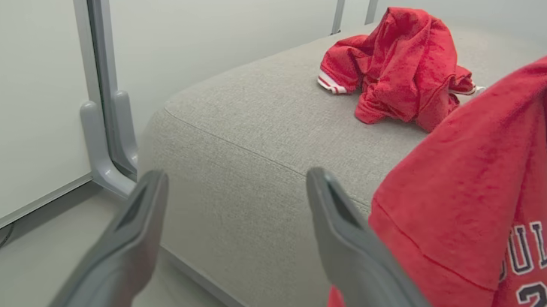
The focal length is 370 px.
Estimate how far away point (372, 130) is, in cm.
43.5
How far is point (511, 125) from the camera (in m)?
0.172
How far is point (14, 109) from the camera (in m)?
0.627
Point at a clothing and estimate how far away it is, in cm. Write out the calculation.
Position in the image: (400, 61)
Edge pixels: (354, 113), (447, 28)
Apparent size = √((447 - 354)² + (113 - 28)²) = 126 px
Real size ≈ 14.3 cm
Distance = focal length × real size / apparent size = 370 × 14.3 / 126 = 42.0 cm
